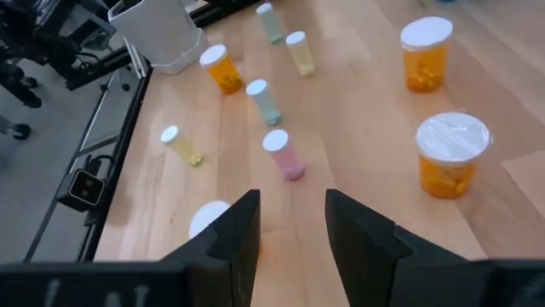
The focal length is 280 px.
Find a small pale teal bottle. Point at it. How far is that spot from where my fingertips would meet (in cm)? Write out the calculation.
Where the fingertips would meet: at (299, 200), depth: about 10.9 cm
Small pale teal bottle: at (258, 90), depth: about 32.6 cm
Ahead = object depth - fingertip depth = 32.6 - 10.9 = 21.7 cm
Right of the fingertips: about -2.7 cm
Down from the fingertips: about -9.2 cm
Straight-line distance = sqrt(ahead^2 + right^2 + down^2) = sqrt(21.7^2 + (-2.7)^2 + (-9.2)^2) = 23.7 cm
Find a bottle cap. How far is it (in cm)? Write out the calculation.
Pixel: (215, 54)
Edge pixels: (199, 62), (226, 49)
Size in the image = sqrt((226 - 199)^2 + (62 - 49)^2) = 30 px
True size: about 4.6 cm
Depth = focal length * true size / size in the image = 280 * 4.6 / 30 = 42.9 cm
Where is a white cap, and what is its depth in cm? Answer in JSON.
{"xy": [428, 31], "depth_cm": 27.0}
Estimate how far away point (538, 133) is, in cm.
24.1
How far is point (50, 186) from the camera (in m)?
2.33
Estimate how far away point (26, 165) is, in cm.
273.0
